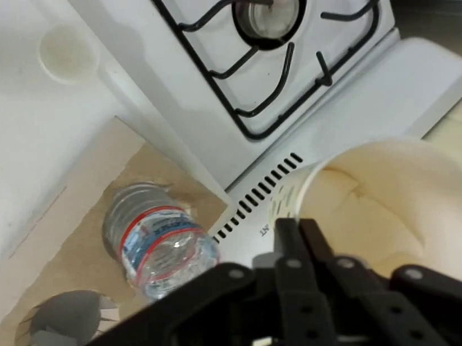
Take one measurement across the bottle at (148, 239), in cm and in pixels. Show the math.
Actual size ≈ 6.4 cm
Opposite edges: (116, 260), (189, 213)
Size in pixels = sqrt((189 - 116)^2 + (260 - 213)^2) = 87 px
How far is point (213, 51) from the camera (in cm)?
43.6
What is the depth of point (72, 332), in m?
0.359
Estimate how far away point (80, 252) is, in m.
0.316
